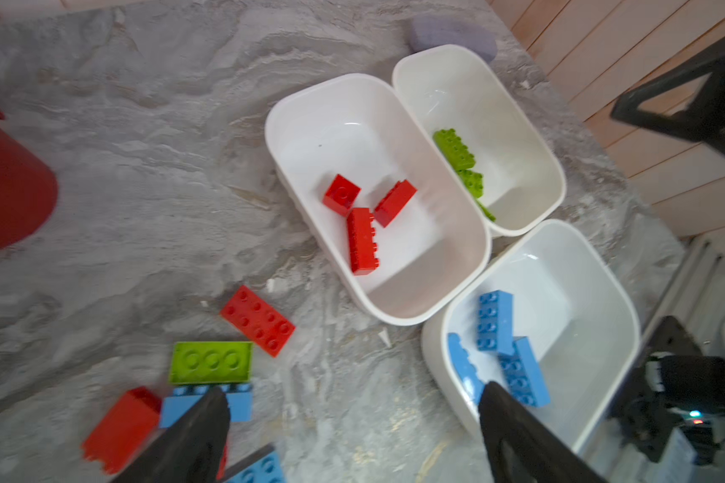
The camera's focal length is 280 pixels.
### With the lime green oblong brick at column 219, row 360 as reference, answer right or left: where is the blue lego at column 520, row 366 in the image?
right

### Is it more than 8 centimeters in a straight line from the gripper's fingertips to the blue brick at column 186, row 395? Answer yes or no.
yes

### Moving 20 centimeters along the pointing direction, do the gripper's fingertips overshoot the lime green oblong brick at column 219, row 360? Answer yes or no.
yes

